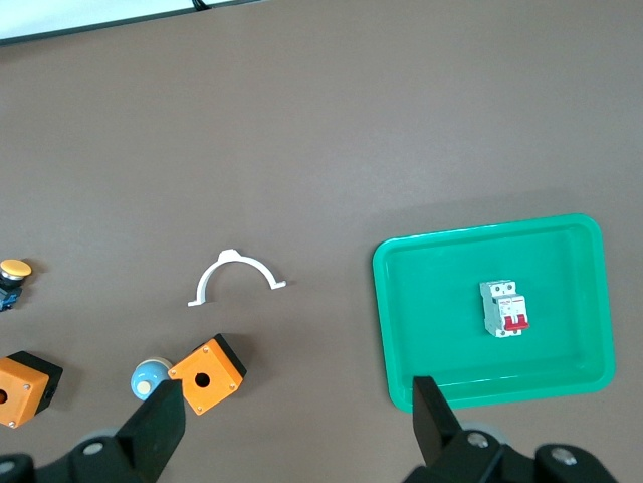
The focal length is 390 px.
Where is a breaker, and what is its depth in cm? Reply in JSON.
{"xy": [505, 307], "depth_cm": 52.8}
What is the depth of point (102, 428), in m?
0.624
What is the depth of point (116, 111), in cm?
59.6
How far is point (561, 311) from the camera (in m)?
0.591
